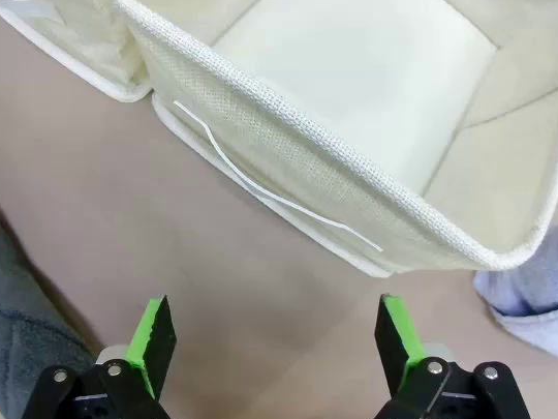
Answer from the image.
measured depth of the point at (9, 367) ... 15.2 cm
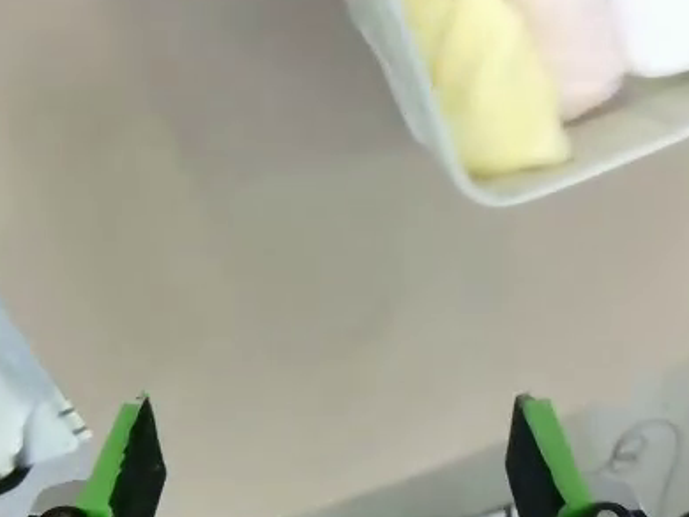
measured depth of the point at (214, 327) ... 49.1 cm
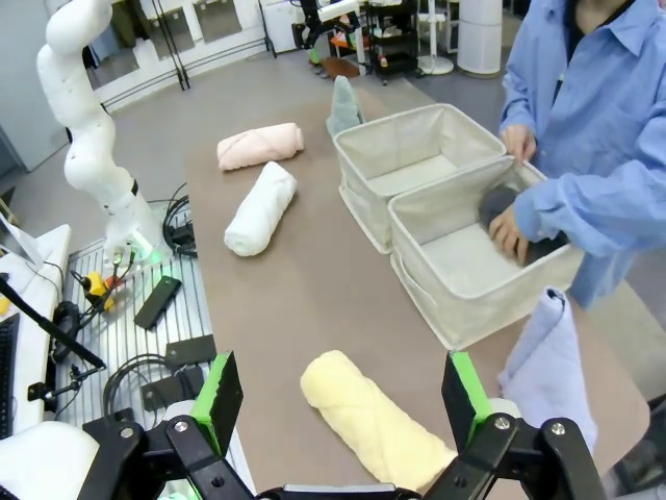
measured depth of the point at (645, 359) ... 124.6 cm
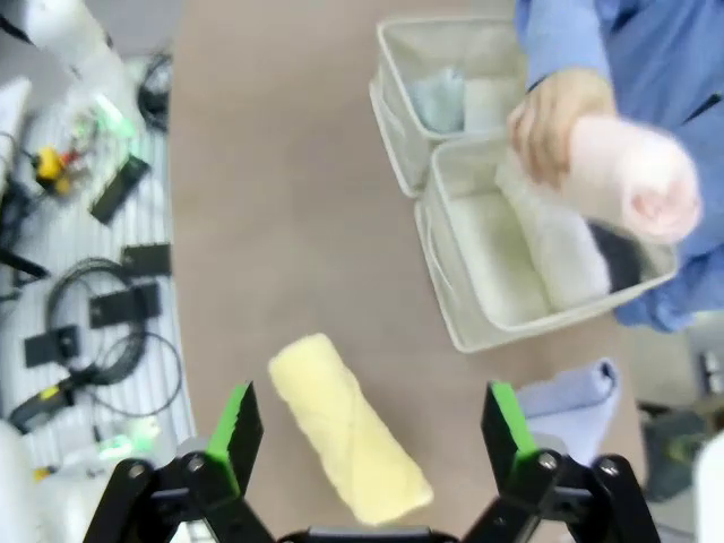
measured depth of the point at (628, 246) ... 47.3 cm
